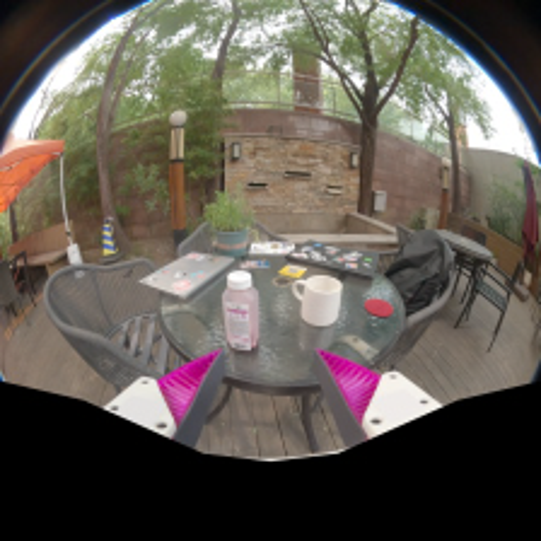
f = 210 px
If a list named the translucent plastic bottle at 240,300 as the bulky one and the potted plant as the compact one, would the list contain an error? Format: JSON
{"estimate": "yes"}
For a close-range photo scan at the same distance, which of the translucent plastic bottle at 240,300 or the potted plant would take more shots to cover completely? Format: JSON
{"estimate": "the potted plant"}
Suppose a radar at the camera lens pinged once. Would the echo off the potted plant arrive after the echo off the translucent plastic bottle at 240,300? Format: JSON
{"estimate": "yes"}
